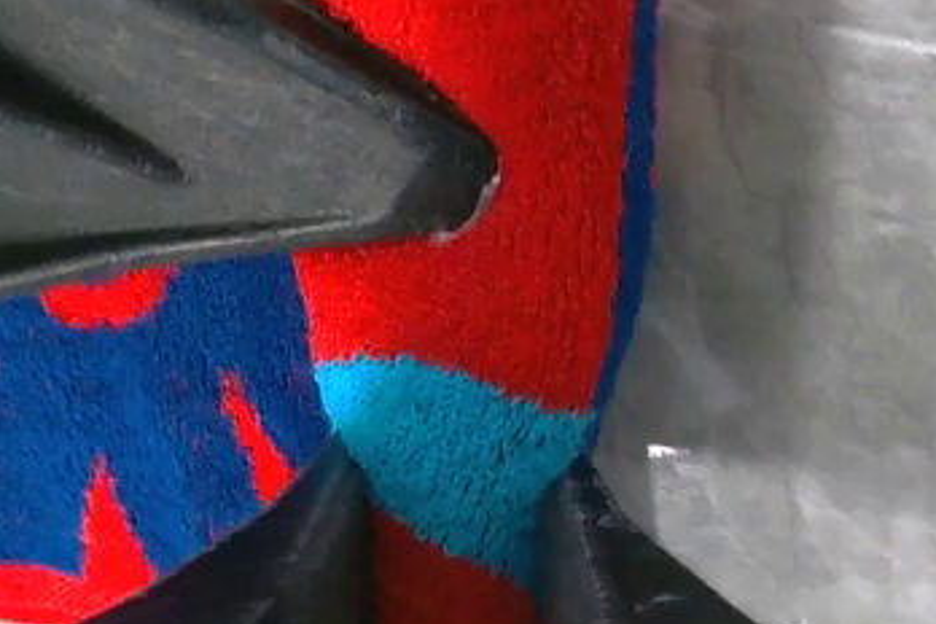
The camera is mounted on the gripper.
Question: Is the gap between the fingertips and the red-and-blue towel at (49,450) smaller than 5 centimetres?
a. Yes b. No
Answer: b.

